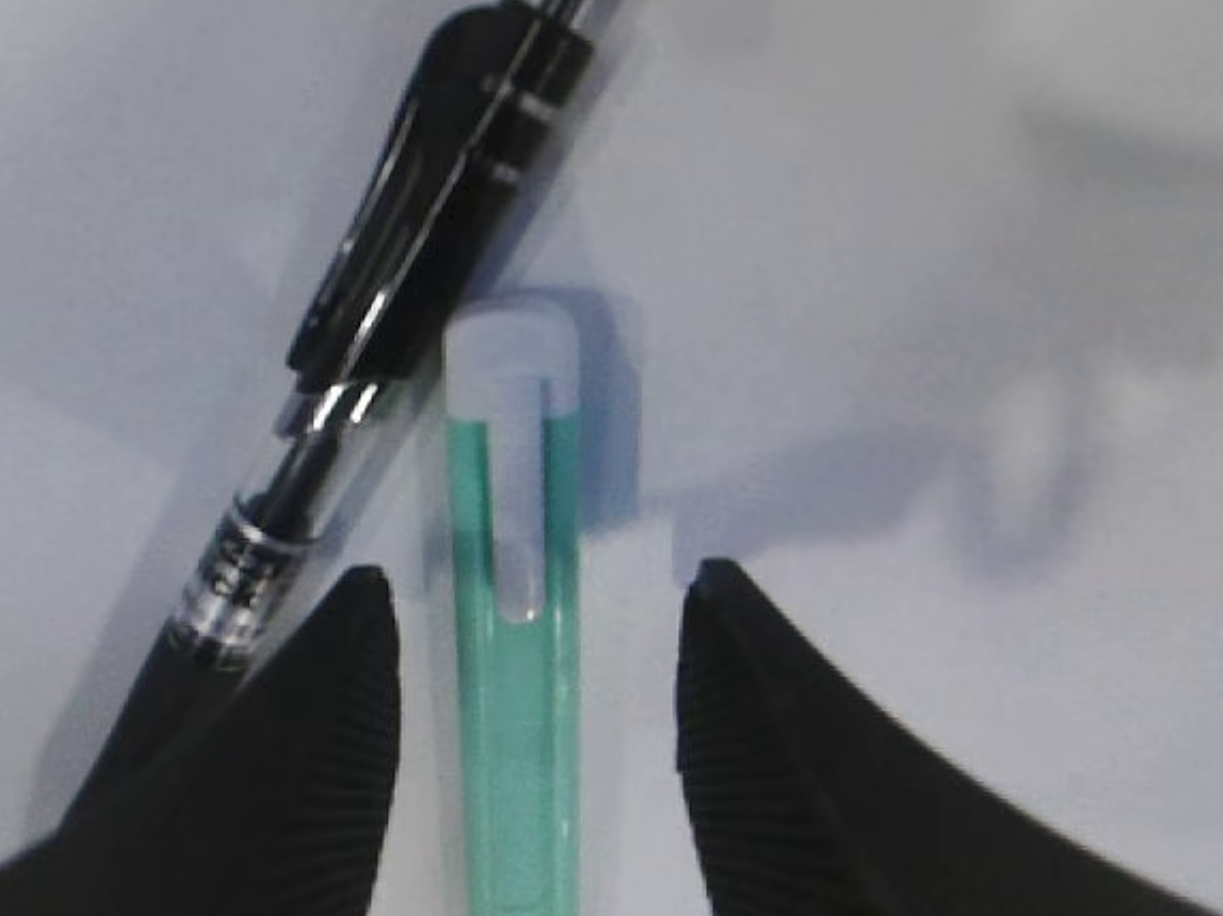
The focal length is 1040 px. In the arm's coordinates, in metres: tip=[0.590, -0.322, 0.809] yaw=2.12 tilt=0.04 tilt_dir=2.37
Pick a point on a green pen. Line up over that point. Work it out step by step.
Green pen: at (515, 609)
Spot straight below the gripper: (533, 587)
Error right in the picture ≈ -0.002 m
Error up in the picture ≈ -0.003 m
Picture right, in the arm's axes = (cos(yaw), sin(yaw)) = (cos(2.12), sin(2.12)) = (-0.522, 0.853)
Picture up, in the arm's axes = (-sin(yaw), cos(yaw)) = (-0.853, -0.522)
Move = error right * picture right + error up * picture up = -0.002 * (-0.522, 0.853) + (-0.003) * (-0.853, -0.522) = (0.004, 0.000) m
Goal = tip + move = (0.590, -0.322) + (0.004, 0.000) = (0.594, -0.322) m
Length of the move = sqrt(0.004^2 + 0.000^2) = 0.004 m
Lined up before the move (within 0.02 m)? 0.004 < 0.02, so yes
